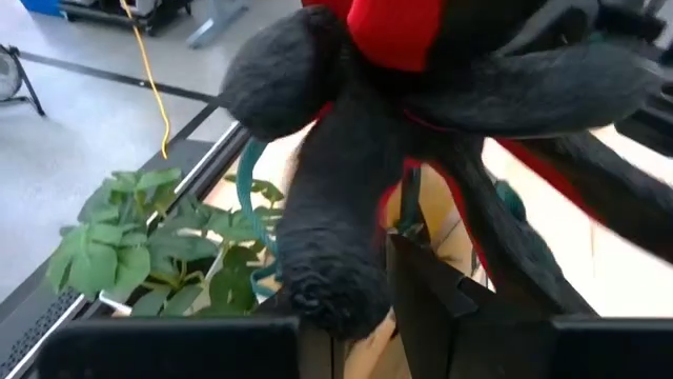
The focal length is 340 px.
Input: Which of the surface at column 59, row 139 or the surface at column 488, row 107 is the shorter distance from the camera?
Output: the surface at column 488, row 107
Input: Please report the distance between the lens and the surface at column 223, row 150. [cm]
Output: 40 centimetres
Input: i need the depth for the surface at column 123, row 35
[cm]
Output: 249 centimetres
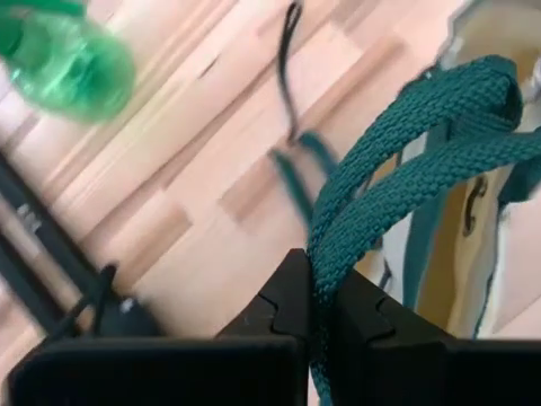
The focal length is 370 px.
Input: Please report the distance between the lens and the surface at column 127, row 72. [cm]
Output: 34 centimetres
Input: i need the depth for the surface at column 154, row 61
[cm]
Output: 34 centimetres
